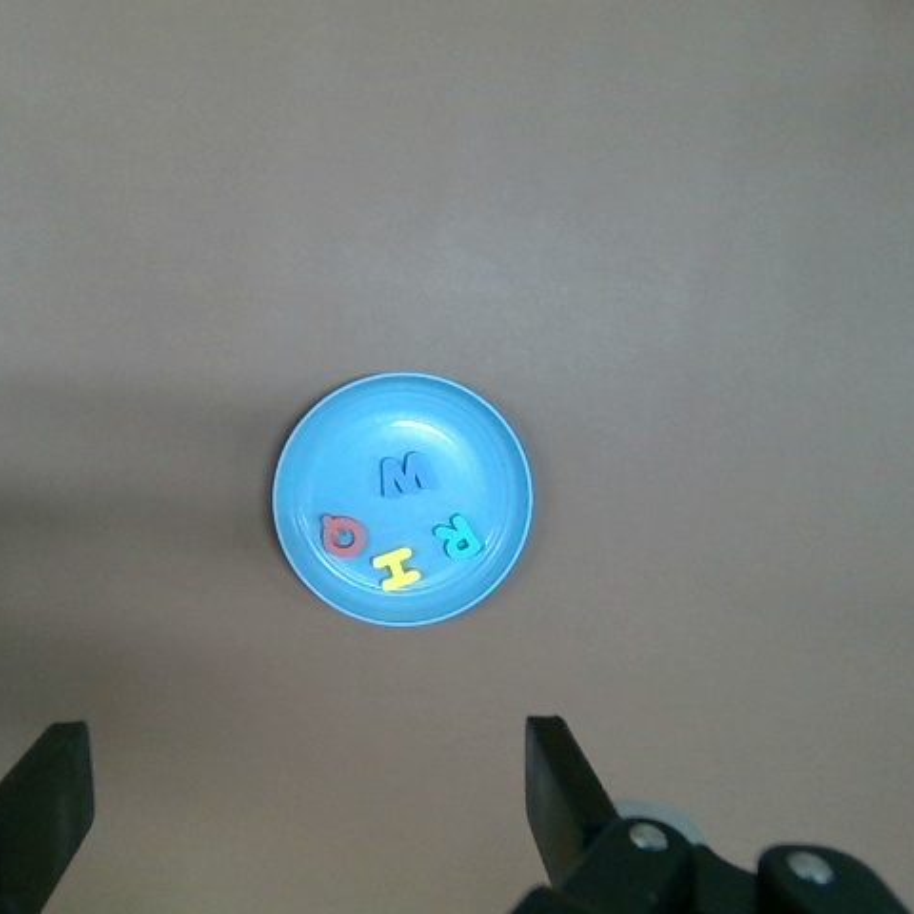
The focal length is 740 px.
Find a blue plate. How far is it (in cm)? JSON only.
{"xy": [402, 480], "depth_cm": 57.4}
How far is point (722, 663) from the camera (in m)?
0.603
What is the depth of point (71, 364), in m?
0.567
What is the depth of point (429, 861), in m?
0.631
